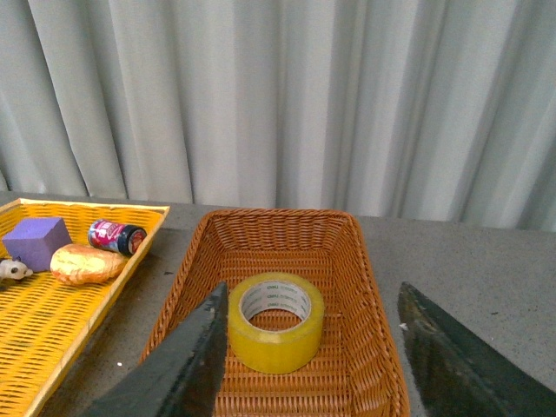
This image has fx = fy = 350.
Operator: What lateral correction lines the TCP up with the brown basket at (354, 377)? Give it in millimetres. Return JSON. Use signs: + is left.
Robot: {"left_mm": -71}
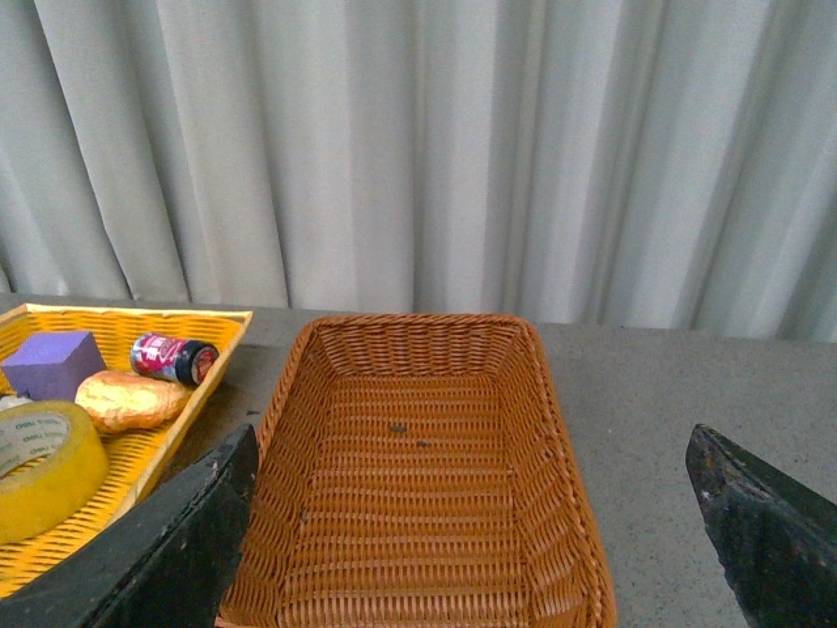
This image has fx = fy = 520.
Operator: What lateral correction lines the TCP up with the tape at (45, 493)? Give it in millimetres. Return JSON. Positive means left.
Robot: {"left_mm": 290}
